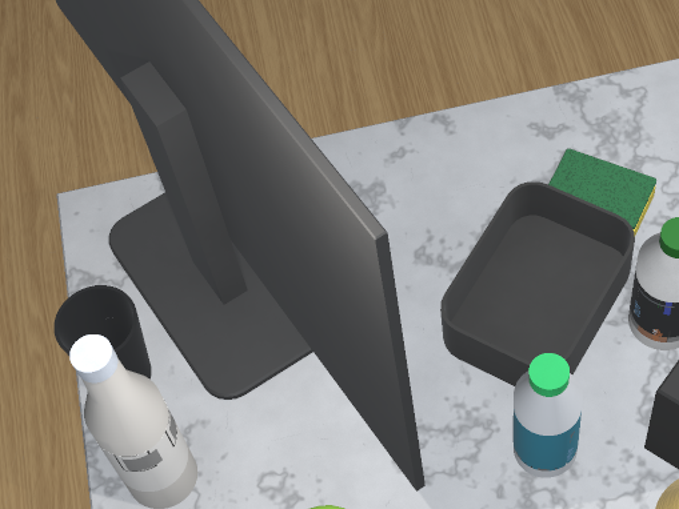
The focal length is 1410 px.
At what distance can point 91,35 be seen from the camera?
4.119 ft

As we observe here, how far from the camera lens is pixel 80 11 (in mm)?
1233

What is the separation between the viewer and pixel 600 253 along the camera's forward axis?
1244 mm

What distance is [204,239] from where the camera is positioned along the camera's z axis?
1.159 metres

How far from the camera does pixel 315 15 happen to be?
2645 mm

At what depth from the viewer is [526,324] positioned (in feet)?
3.992

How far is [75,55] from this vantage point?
2.658 meters

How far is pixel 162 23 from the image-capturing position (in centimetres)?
93.6

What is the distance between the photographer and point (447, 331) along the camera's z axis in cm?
118.1
